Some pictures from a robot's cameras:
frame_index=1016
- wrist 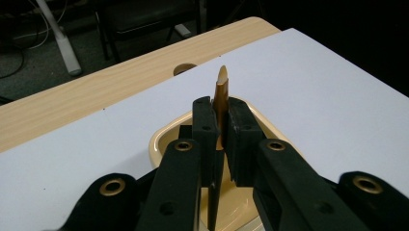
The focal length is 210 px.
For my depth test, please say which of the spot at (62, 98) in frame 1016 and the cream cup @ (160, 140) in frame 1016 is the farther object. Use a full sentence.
Seen from the camera, of the spot at (62, 98) in frame 1016 and the cream cup @ (160, 140) in frame 1016 the further one is the spot at (62, 98) in frame 1016.
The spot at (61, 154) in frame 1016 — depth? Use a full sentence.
The depth at the spot at (61, 154) in frame 1016 is 24.2 centimetres.
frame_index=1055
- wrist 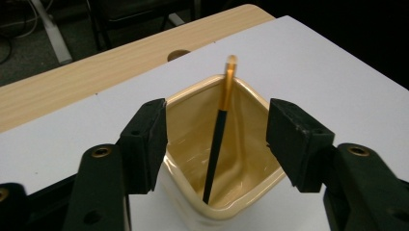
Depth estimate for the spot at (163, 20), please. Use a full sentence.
From the viewpoint of this photo, the spot at (163, 20) is 142.5 centimetres away.
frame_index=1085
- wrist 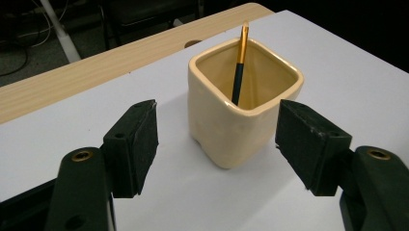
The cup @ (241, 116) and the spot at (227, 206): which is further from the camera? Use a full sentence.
Checking the cup @ (241, 116) against the spot at (227, 206), the farther from the camera turns out to be the spot at (227, 206).
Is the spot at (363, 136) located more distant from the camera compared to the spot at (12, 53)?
Nope.
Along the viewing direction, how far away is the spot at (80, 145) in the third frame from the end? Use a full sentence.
The distance from the camera to the spot at (80, 145) in the third frame from the end is 25.0 centimetres.
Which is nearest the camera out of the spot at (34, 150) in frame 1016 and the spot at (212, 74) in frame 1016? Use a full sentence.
Out of the spot at (34, 150) in frame 1016 and the spot at (212, 74) in frame 1016, closest to the camera is the spot at (34, 150) in frame 1016.
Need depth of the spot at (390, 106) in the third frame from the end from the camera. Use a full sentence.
Looking through the camera, the spot at (390, 106) in the third frame from the end is about 31.5 centimetres away.
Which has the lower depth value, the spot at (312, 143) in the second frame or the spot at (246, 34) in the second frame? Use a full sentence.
Comparing the spot at (312, 143) in the second frame and the spot at (246, 34) in the second frame, the smaller distance from the camera belongs to the spot at (312, 143) in the second frame.
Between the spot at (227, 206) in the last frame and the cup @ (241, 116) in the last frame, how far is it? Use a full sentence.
The distance of the cup @ (241, 116) in the last frame from the spot at (227, 206) in the last frame is about 11.6 centimetres.
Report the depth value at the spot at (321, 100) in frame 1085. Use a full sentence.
Looking through the camera, the spot at (321, 100) in frame 1085 is about 31.9 centimetres away.
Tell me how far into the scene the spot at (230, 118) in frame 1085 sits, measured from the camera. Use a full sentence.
The camera is separated from the spot at (230, 118) in frame 1085 by 16.3 centimetres.
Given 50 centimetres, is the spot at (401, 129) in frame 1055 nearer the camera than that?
Yep.
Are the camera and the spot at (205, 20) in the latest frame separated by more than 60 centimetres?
Nope.
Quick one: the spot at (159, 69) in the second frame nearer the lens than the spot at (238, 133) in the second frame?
Nope.
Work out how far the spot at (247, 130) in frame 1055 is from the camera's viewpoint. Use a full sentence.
The spot at (247, 130) in frame 1055 sits 17.9 centimetres from the camera.
